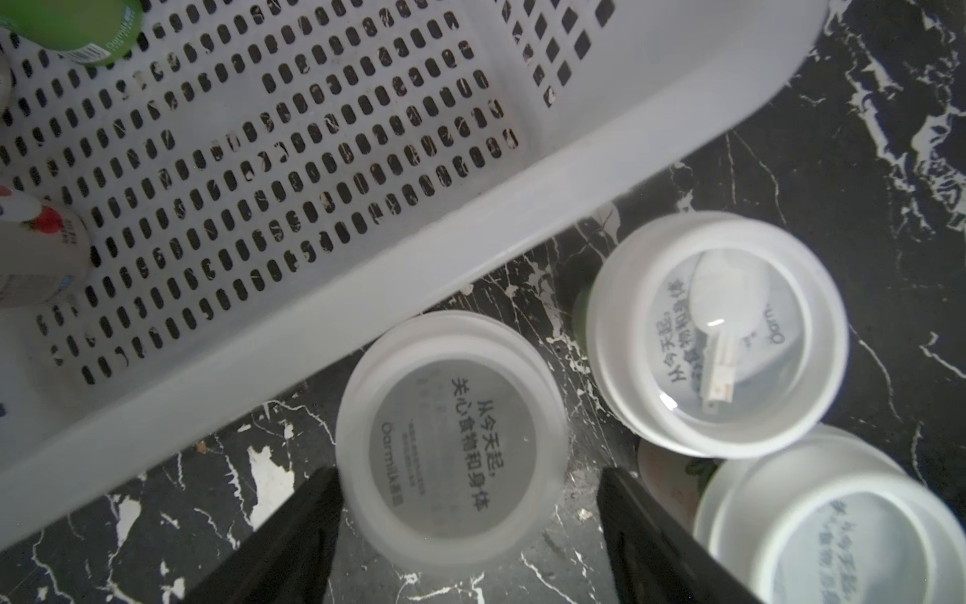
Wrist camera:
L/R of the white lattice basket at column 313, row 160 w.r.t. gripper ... left
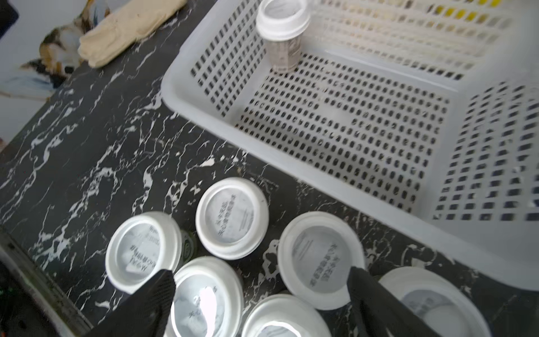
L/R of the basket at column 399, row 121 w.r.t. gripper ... right
